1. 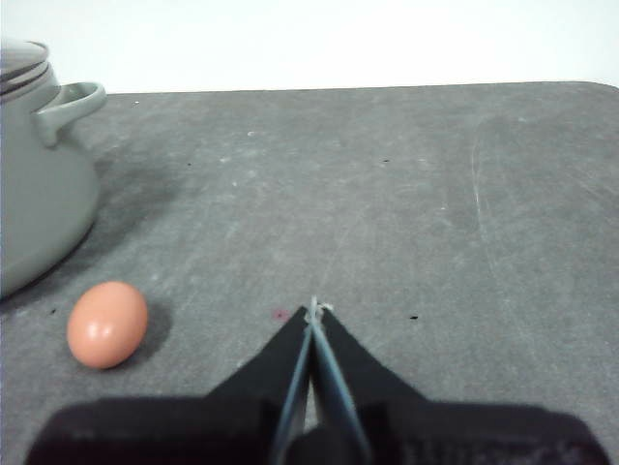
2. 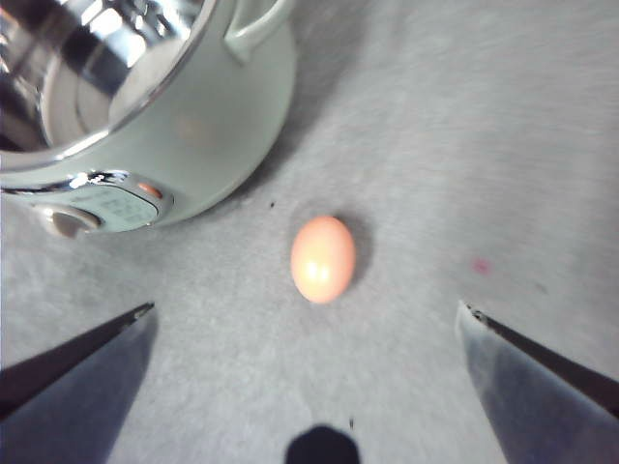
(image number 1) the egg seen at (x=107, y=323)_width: 4.3 centimetres
